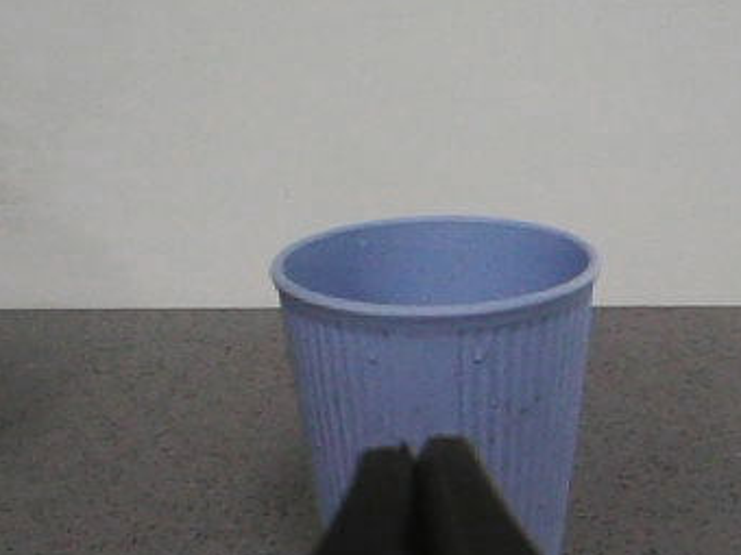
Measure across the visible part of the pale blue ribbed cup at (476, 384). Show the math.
Actual span ≈ 7.0 cm
Edges: (292, 361), (580, 397)
Span in the image = sqrt((580 - 292)^2 + (397 - 361)^2) = 290 px
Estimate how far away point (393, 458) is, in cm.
10.8
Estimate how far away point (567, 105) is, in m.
0.523
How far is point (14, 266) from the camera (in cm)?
56.2
